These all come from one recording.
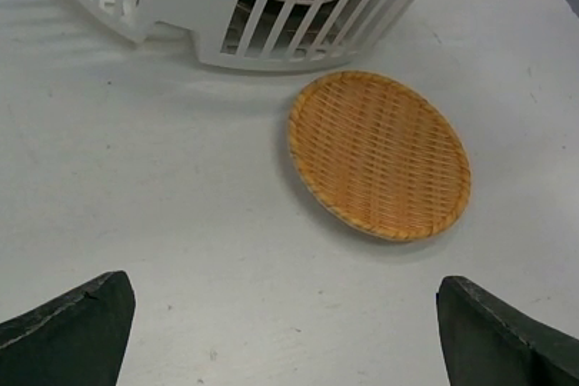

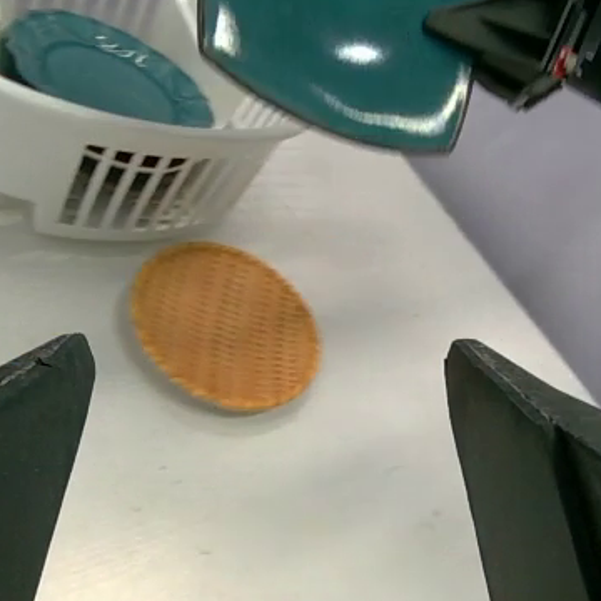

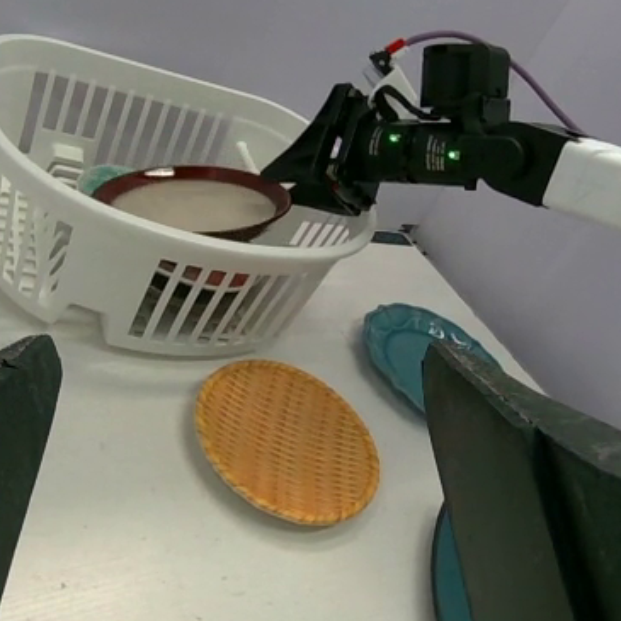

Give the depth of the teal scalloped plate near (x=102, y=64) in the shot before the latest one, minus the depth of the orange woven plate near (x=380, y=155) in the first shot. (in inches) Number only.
5.4
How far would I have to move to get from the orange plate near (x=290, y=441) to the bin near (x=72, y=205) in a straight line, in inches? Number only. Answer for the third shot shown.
11.1
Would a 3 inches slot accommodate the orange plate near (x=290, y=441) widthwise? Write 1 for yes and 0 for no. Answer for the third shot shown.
0
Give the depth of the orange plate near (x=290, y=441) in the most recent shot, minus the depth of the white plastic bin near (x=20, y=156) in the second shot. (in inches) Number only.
4.9
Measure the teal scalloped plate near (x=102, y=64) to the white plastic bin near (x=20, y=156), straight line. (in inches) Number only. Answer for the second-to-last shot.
8.5
